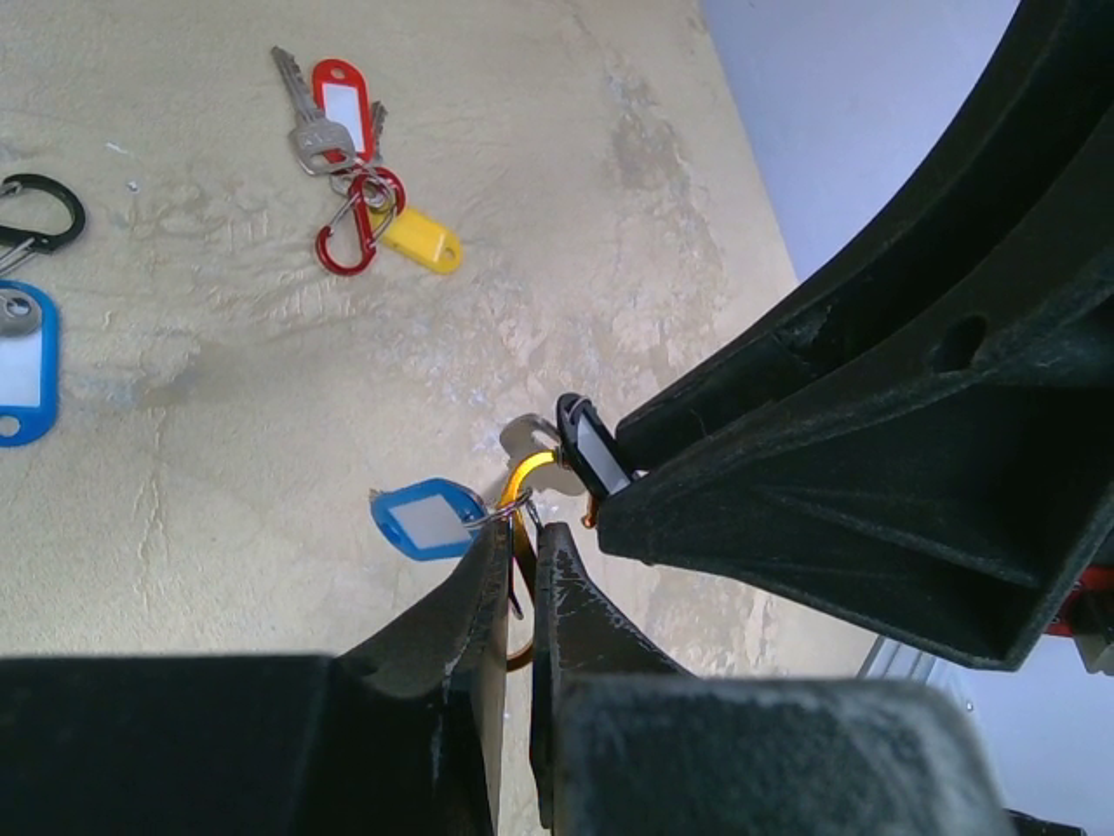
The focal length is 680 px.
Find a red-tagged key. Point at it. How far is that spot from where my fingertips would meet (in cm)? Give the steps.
Where the fingertips would meet: at (528, 538), depth ≈ 14.8 cm
Red-tagged key: at (338, 82), depth ≈ 28.3 cm
Forward = object depth - fingertip depth = 28.3 - 14.8 = 13.5 cm
Right of the fingertips ≈ -8.8 cm
Down from the fingertips ≈ -16.8 cm
Straight-line distance = √(forward² + right² + down²) = √(13.5² + (-8.8)² + (-16.8)²) = 23.3 cm
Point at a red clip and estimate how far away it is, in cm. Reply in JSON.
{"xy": [357, 204], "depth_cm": 27.5}
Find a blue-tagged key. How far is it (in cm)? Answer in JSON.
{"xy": [423, 518], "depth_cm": 18.6}
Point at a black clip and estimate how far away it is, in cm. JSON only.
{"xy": [589, 451], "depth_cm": 14.7}
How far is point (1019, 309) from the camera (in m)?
0.085
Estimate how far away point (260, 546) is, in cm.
23.3
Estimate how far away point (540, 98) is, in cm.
37.6
